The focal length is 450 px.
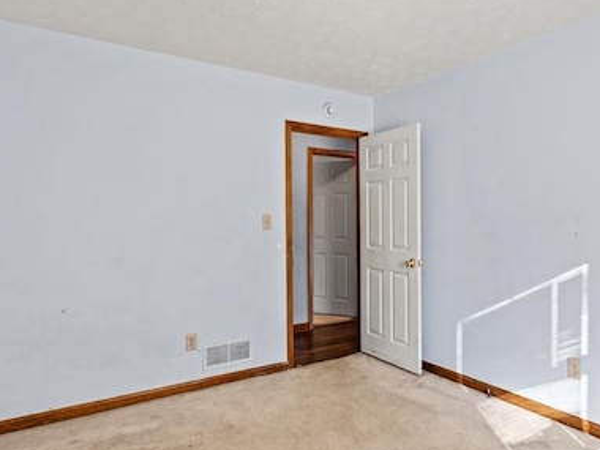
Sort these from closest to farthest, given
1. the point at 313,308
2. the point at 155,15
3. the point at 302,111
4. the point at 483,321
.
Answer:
the point at 155,15, the point at 483,321, the point at 302,111, the point at 313,308

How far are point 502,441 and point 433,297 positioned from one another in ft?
4.27

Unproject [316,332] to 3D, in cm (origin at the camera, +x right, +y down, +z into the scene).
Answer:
(21, 120, 497)

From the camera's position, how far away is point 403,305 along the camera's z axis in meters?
3.60

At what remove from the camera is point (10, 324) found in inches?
109

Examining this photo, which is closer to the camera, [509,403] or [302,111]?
[509,403]

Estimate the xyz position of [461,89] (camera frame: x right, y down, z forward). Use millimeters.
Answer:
(1224, -1016, 3253)

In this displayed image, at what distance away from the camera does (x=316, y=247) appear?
229 inches

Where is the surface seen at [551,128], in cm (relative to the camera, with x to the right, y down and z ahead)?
(156, -59, 262)

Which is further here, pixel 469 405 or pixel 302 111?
pixel 302 111

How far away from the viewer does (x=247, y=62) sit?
3.32m

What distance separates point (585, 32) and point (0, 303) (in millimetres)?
3709

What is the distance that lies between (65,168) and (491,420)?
3043 mm

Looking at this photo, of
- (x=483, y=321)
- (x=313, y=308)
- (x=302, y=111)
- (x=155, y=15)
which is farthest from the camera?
(x=313, y=308)

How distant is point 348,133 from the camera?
4.07m

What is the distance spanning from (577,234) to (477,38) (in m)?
1.36

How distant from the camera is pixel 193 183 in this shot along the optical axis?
333 cm

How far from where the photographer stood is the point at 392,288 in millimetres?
3740

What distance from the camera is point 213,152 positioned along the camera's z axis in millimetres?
3411

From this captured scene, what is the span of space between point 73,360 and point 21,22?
2043 mm

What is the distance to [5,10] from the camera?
8.57 feet

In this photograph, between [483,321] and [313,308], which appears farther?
[313,308]

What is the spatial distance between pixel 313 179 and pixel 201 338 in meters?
2.80
